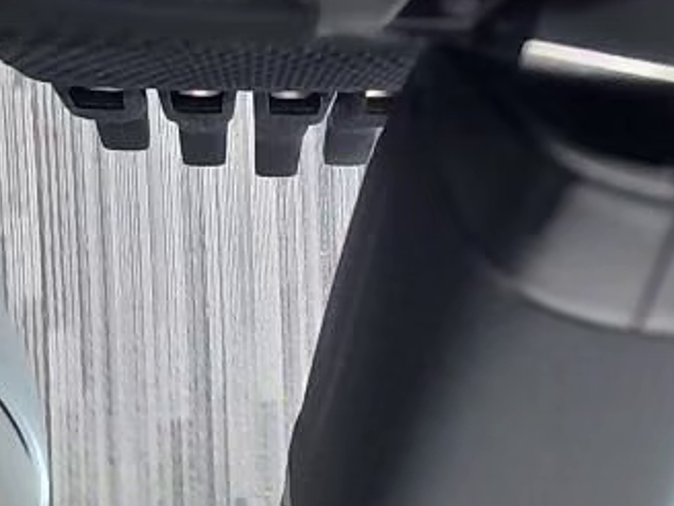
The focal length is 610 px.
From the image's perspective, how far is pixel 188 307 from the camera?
0.62m

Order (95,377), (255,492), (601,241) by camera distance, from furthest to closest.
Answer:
(255,492) → (95,377) → (601,241)

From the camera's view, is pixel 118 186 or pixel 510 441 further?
pixel 118 186

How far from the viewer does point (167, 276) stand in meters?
0.60

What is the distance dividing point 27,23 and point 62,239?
1.794 ft

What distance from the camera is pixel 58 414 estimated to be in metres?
0.55

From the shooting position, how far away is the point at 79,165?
55.3cm

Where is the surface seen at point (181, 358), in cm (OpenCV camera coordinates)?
(-16.0, 10.9, 61.7)

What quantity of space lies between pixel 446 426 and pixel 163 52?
45 millimetres

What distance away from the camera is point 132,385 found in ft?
1.93

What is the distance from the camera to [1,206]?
1.693 ft

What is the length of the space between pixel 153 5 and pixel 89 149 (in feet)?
1.85

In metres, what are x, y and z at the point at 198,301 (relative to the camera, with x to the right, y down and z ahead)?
(-0.145, 0.051, 0.624)

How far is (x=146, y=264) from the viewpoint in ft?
1.95

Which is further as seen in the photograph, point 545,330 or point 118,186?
point 118,186

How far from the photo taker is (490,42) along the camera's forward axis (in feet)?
0.16

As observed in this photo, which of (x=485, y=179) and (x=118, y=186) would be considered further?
(x=118, y=186)

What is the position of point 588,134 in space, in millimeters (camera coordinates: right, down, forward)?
(16, -7, 41)

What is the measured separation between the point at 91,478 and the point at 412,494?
60.6cm

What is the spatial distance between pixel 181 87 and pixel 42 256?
1.690 feet

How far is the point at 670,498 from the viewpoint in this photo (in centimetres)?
4.9

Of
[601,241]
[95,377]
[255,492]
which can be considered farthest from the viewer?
[255,492]

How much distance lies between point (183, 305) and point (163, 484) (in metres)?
0.18
